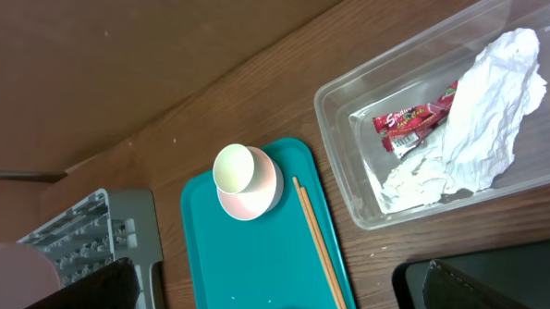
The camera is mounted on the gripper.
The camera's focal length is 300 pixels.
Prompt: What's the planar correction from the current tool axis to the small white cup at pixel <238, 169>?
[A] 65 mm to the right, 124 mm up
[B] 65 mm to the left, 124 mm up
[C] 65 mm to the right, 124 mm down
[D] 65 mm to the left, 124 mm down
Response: D

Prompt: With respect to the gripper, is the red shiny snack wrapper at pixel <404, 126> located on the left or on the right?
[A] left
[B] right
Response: B

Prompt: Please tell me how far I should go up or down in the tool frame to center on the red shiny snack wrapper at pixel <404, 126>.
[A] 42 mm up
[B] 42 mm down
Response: B

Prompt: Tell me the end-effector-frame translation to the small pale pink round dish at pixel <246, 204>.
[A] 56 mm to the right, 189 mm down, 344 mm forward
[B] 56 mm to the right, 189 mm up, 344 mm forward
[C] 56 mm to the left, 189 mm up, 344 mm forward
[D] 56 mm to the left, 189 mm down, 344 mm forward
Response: D

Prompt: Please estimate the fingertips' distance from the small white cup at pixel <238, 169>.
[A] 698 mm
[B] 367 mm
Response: B

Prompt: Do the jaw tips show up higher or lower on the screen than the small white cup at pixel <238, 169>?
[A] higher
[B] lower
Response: B

